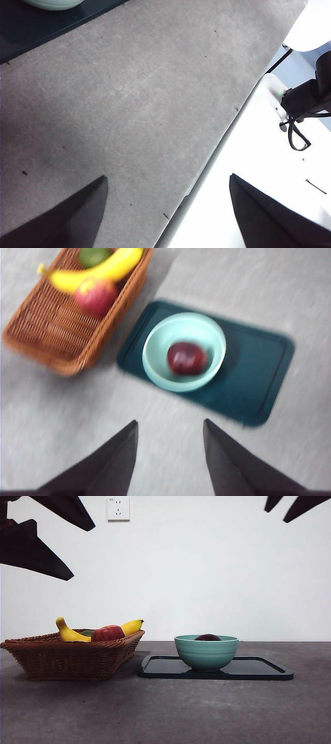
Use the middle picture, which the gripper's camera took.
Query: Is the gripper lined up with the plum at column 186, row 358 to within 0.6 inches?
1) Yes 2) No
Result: 2
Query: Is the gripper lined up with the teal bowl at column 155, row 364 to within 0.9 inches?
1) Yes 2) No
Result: 2
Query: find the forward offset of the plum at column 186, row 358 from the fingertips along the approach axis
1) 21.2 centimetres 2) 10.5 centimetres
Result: 1
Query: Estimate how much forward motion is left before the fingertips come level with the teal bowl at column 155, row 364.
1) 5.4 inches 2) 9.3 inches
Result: 2
